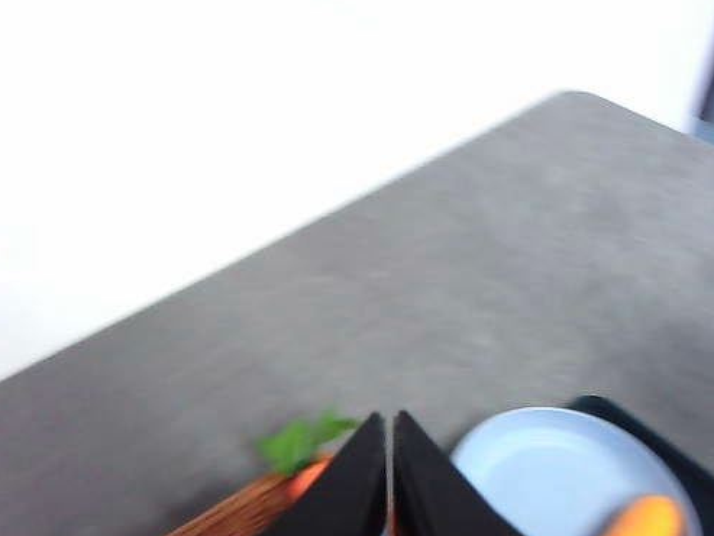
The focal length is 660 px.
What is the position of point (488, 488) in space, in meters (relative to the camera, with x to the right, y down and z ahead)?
(0.116, 0.195, 0.574)

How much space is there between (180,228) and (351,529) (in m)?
0.675

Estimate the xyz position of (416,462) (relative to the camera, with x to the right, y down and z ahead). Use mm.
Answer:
(9, 29, 98)

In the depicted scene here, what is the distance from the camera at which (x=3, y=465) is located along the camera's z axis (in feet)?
1.976

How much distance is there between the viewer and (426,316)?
72.9 centimetres

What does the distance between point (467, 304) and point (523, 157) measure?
323mm

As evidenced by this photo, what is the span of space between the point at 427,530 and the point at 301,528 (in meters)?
0.016

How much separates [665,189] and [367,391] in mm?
537

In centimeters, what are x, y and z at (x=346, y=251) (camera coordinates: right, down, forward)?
(-1.2, -2.1, 81.1)

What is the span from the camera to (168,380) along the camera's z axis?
66.9 cm

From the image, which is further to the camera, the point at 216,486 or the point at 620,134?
the point at 620,134

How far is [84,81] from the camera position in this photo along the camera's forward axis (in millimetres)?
578

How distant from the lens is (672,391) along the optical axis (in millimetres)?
651

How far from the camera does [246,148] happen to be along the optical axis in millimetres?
726

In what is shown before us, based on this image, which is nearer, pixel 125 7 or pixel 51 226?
pixel 125 7

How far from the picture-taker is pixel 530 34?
0.947 m

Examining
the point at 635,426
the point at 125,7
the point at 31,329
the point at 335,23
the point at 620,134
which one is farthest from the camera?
the point at 620,134

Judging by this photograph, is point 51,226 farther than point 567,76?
No

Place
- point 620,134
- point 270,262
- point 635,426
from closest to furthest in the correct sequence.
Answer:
point 635,426
point 270,262
point 620,134

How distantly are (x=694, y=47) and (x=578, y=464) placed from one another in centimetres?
104.6

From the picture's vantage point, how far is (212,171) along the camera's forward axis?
71.3cm

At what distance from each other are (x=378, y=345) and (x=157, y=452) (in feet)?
0.785

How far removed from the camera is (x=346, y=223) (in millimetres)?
849
